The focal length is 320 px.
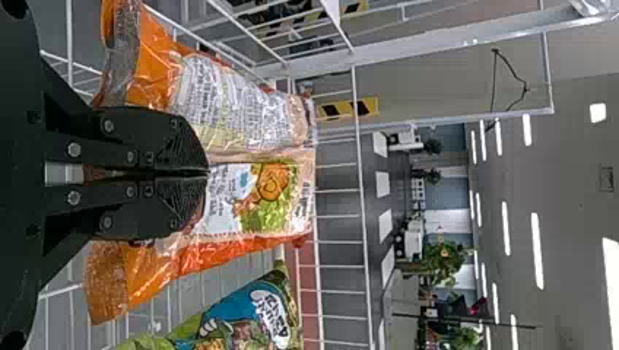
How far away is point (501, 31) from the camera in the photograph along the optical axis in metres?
0.281

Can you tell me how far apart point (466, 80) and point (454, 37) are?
1705mm

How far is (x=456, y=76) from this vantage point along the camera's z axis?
1793mm

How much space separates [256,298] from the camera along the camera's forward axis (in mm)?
244

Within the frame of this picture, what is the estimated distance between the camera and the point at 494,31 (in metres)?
0.283

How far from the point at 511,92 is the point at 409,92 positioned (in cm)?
53.3

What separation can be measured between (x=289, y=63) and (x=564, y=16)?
25.7cm

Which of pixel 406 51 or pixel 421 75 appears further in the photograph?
pixel 421 75

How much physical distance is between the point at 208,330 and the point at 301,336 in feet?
0.412

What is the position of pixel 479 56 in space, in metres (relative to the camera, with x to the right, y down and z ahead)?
(0.945, -0.656, 1.745)

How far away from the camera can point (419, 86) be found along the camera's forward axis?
6.127 ft

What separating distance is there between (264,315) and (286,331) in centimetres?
3.4

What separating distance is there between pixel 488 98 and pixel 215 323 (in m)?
1.940

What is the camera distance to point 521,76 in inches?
65.66

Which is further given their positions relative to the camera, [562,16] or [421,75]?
[421,75]

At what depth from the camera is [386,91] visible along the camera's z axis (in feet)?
6.374

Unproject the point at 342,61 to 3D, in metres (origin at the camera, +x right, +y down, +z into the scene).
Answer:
(0.035, -0.119, 0.336)

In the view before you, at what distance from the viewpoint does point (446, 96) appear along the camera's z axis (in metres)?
1.826

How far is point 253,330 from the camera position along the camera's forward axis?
0.723 feet

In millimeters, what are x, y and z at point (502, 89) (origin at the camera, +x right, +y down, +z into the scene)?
(1049, -457, 1702)
